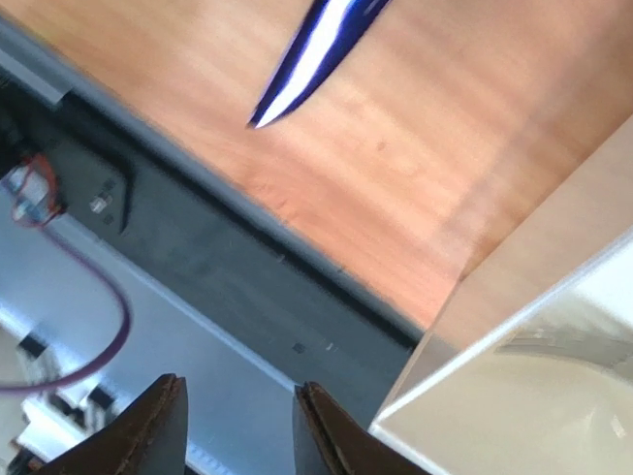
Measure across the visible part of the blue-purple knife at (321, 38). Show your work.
Actual size ≈ 1.8 cm
Edge pixels: (302, 24), (344, 56)
Size in the image = √((344 - 302)² + (56 - 24)²) = 53 px
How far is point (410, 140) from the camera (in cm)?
22.1
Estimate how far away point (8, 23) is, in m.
0.316
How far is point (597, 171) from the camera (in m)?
0.171
